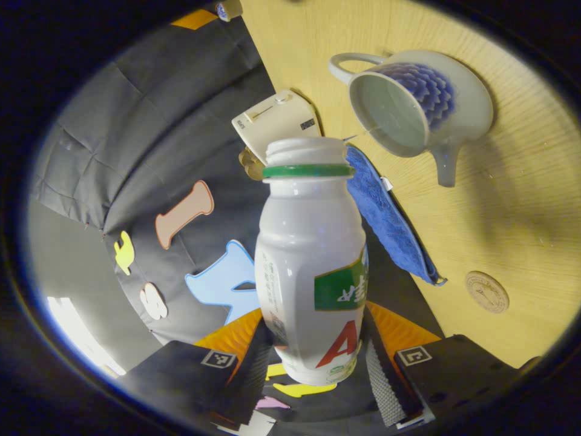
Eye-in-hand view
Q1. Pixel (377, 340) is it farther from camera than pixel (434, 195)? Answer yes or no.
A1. no

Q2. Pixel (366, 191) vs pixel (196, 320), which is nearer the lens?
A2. pixel (366, 191)

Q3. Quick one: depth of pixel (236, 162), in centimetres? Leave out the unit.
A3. 64.9

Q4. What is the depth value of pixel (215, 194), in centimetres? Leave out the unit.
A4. 66.3

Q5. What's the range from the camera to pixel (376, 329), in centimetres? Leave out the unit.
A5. 8.7

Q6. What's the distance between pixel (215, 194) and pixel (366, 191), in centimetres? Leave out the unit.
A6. 52.8

